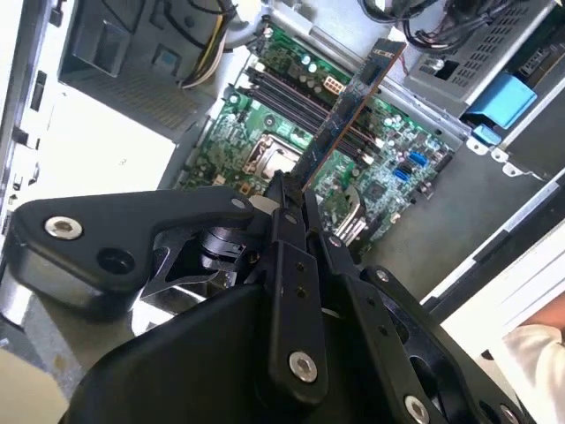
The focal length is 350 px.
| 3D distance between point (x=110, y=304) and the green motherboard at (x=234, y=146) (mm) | 339 |
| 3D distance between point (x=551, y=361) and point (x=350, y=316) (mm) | 772 |
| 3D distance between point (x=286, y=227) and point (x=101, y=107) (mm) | 182 |
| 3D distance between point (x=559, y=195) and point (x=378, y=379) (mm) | 247 |
